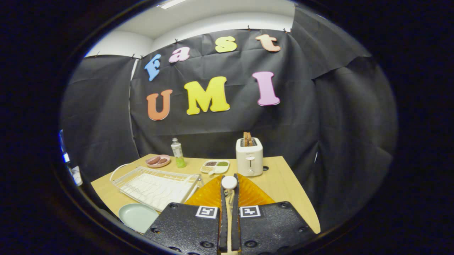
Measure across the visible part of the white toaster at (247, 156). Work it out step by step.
True size ≈ 11.9 cm
Edge pixels: (236, 157), (263, 156)
Apparent size = √((263 - 236)² + (157 - 156)²) = 27 px
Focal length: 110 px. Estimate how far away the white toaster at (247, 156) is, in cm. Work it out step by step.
Distance from the camera = focal length × true size / apparent size = 110 × 11.9 / 27 = 48.5 cm
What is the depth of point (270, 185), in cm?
40.2
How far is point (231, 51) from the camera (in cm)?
72.6
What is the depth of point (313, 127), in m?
0.695
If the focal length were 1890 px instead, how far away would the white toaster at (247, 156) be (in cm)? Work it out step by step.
Distance from the camera = focal length × true size / apparent size = 1890 × 11.9 / 27 = 833.0 cm
